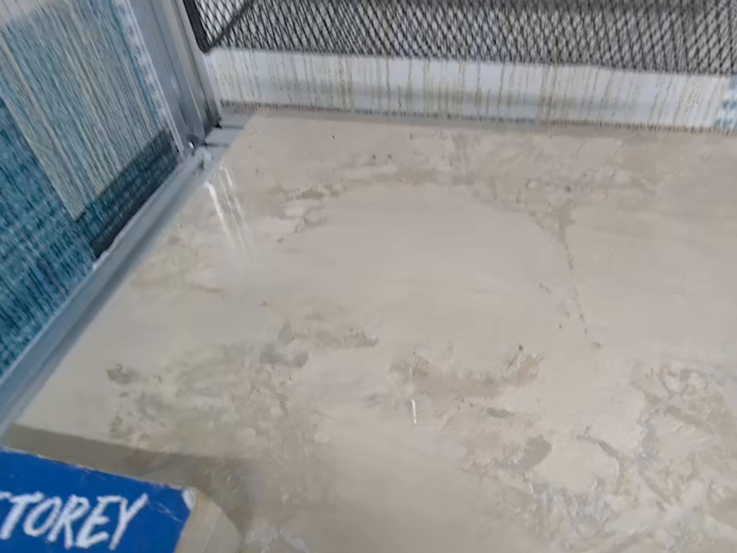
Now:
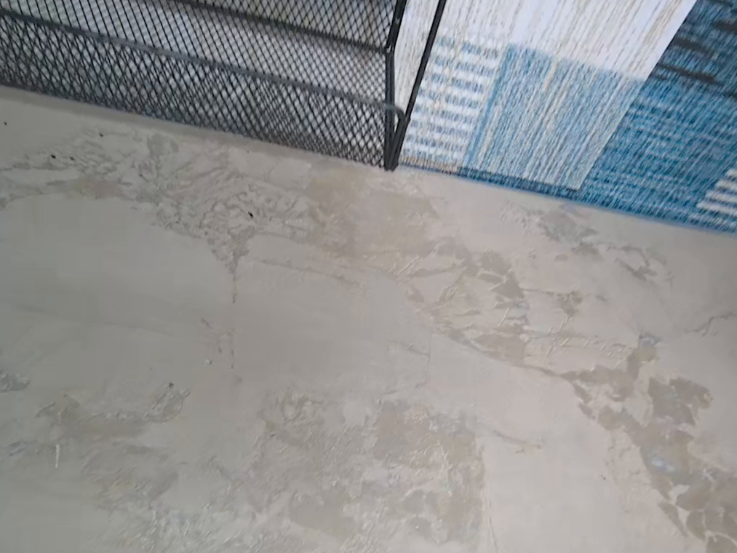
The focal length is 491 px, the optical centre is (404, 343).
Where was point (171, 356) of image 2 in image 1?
[515, 319]
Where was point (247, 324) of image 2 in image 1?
[592, 290]
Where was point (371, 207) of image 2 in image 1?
[706, 173]
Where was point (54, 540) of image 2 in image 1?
[425, 502]
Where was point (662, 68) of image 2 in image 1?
out of view
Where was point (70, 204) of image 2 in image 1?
[394, 191]
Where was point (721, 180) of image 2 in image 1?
out of view
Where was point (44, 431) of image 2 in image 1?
[400, 385]
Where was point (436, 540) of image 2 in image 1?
out of view
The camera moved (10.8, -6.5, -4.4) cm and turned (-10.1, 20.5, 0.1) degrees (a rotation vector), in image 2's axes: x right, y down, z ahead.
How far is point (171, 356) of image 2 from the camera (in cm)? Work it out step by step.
Match in image 1: (515, 319)
Lens distortion: small
Without the rotation = (515, 319) rotated by (10.1, -20.5, -0.1) degrees = (337, 231)
Shift in x = 337 - 171 = 166 px
Pixels from centre = 337 - 404 = -67 px
Depth = (focal length * move right - pixels from centre * move ahead) / shift = (491 * 10.8 - (-67) * (-4.4)) / 166 = (5302.8 - 294.8) / 166 = 5008 / 166 = 30.2 cm
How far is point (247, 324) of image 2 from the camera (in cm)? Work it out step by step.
Match in image 1: (592, 290)
Lens distortion: small
Without the rotation = (592, 290) rotated by (10.1, -20.5, -0.1) degrees = (410, 206)
Shift in x = 410 - 247 = 163 px
Pixels from centre = 410 - 404 = 6 px
Depth = (focal length * move right - pixels from centre * move ahead) / shift = (491 * 10.8 - 6 * (-4.4)) / 163 = (5302.8 - (-26.4)) / 163 = 5329.2 / 163 = 32.7 cm
